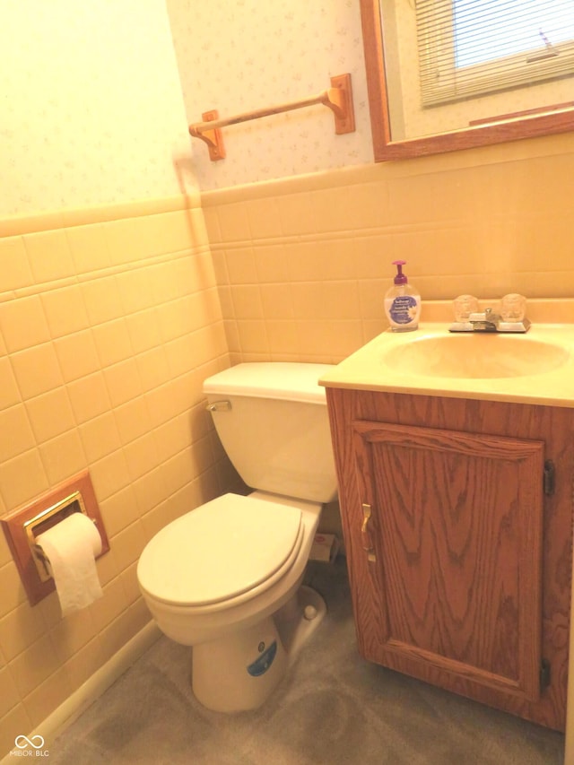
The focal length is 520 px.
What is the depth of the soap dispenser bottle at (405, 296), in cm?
131.6
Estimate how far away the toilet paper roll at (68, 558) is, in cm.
124.6
